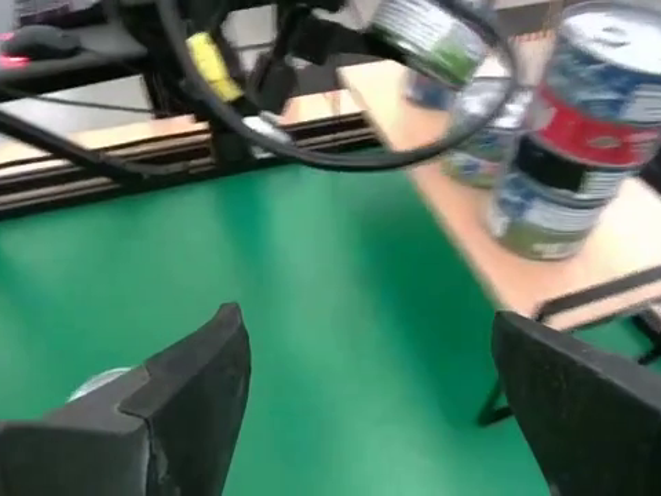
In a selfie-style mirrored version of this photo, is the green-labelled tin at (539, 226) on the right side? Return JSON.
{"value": "no"}
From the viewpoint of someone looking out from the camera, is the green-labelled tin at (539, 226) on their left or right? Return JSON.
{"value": "right"}
